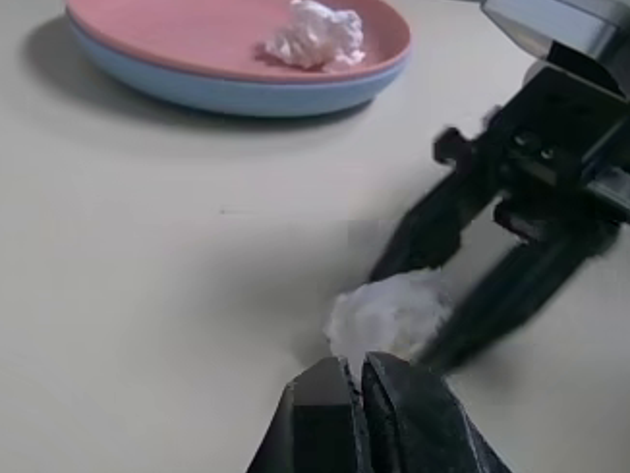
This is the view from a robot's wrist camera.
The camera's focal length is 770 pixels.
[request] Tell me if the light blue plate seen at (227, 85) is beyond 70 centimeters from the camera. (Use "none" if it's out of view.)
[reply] No.
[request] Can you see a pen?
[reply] No.
